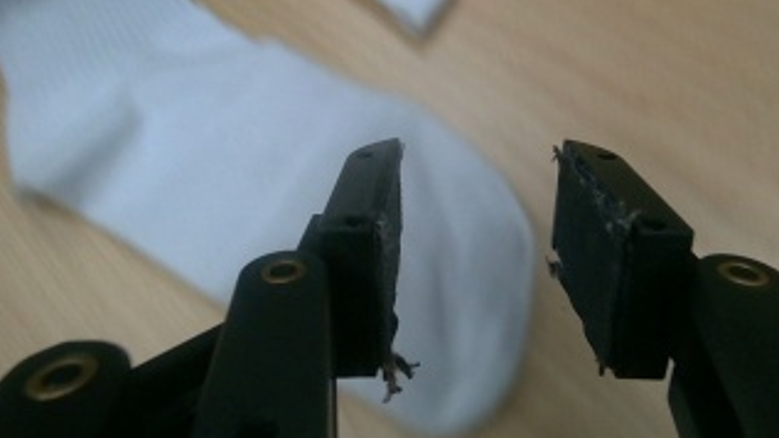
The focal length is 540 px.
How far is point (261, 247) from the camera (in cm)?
16.2
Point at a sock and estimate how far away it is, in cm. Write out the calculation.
Pixel: (187, 131)
Endpoints: (169, 269), (319, 68)
Span in pixels = √((319 - 169)² + (269 - 68)²) = 251 px
Real span ≈ 8.1 cm
Depth = focal length · real span / span in pixels = 540 · 8.1 / 251 = 17.4 cm
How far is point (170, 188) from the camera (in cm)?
17.1
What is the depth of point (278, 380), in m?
0.055
